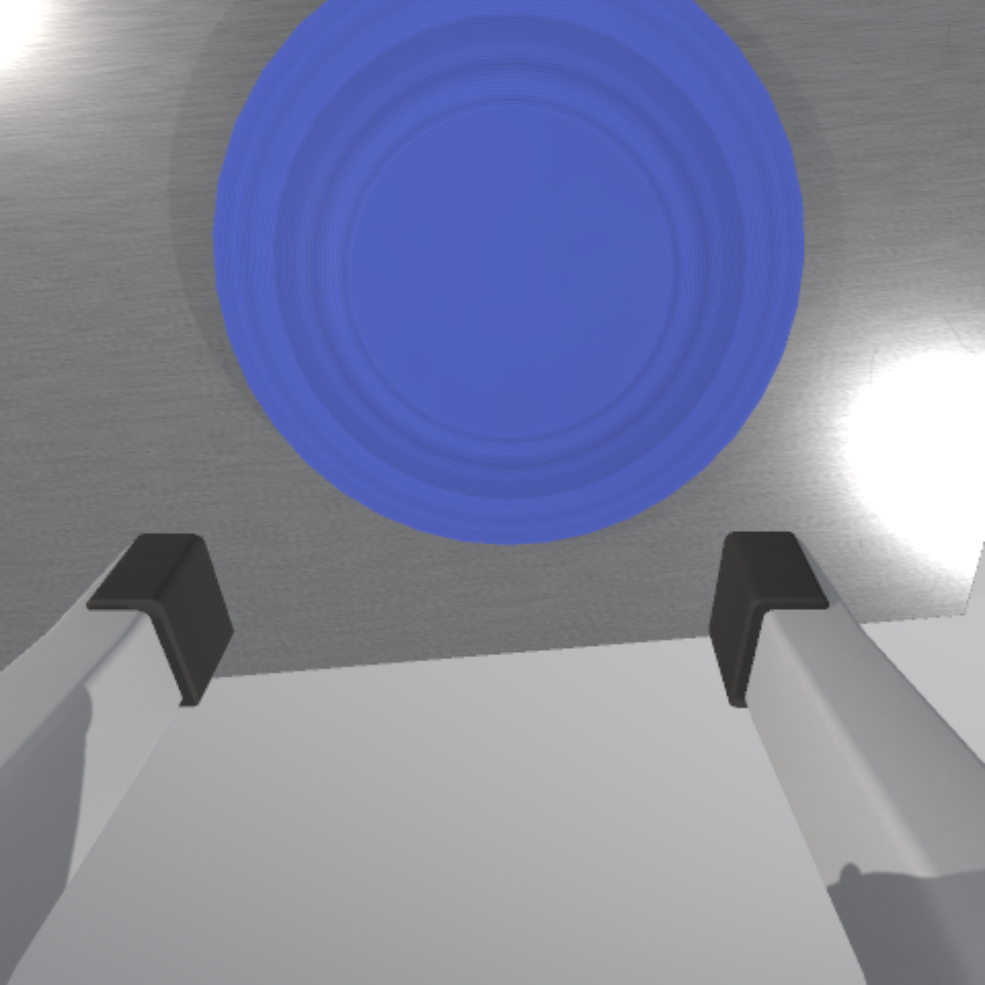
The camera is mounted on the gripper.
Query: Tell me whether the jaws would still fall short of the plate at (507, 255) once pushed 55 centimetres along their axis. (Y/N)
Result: N
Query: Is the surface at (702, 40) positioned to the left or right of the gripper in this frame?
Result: Right
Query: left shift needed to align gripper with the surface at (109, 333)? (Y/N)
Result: Y
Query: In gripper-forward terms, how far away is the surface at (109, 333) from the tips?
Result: ~24.9 centimetres
